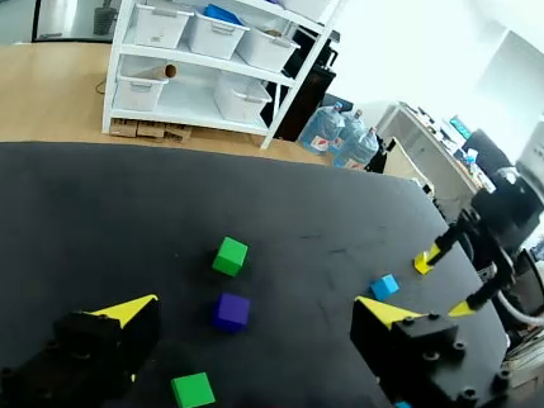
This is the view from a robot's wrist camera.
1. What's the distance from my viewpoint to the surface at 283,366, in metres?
around 0.260 m
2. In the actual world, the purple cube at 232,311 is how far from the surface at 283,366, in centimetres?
around 9.2 cm
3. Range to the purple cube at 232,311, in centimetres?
around 25.2 cm
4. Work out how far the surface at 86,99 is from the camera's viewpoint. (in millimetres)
around 1475 mm
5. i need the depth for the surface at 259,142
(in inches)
around 79.1 in
